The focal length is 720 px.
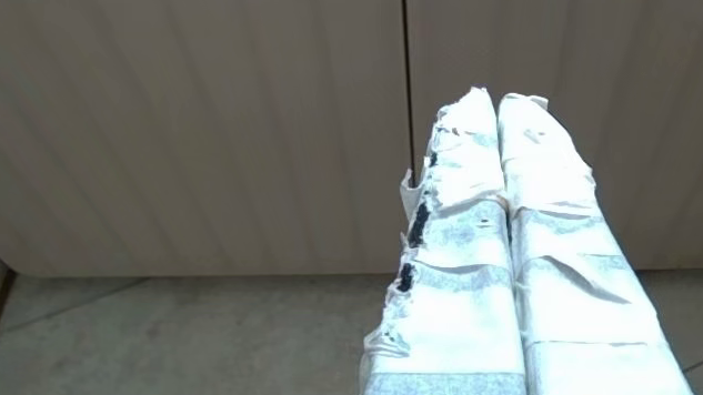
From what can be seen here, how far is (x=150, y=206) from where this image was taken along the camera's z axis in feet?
2.158

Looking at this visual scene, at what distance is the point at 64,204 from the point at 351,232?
0.824 ft

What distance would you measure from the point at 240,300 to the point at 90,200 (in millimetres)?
218

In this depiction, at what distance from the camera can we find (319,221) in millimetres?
668

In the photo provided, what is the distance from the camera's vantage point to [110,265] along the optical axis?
0.763 meters

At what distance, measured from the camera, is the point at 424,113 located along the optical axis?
1.729ft

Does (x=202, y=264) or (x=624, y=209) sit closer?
(x=624, y=209)

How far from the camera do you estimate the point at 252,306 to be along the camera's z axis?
2.630ft

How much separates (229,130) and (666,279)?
507mm

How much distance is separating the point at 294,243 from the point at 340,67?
0.862 ft

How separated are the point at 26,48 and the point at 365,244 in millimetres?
342

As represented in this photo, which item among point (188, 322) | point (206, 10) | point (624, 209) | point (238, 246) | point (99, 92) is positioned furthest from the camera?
point (188, 322)

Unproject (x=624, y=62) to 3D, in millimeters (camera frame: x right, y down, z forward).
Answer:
(183, -91, 465)

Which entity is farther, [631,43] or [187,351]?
[187,351]

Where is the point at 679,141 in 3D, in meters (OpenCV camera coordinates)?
(0.256, -0.044, 0.538)

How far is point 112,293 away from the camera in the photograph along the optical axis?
0.823m

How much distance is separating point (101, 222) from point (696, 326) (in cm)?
60.3

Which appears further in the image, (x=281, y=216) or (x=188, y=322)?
(x=188, y=322)

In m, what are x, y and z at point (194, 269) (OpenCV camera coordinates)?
(-0.157, 0.072, 0.762)

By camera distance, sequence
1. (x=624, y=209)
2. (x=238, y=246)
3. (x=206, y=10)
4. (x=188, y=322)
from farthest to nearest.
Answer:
(x=188, y=322)
(x=238, y=246)
(x=624, y=209)
(x=206, y=10)

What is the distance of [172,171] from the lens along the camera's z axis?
1.988ft

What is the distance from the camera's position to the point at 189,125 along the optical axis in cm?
55.0

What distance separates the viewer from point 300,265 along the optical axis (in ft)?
2.461
